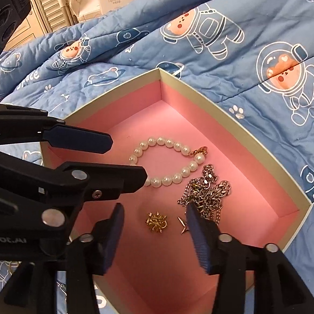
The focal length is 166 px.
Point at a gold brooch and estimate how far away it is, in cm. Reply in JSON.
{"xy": [157, 221], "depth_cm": 13.5}
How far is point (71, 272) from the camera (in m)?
0.046
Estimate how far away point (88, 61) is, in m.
0.248
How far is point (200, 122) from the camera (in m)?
0.162
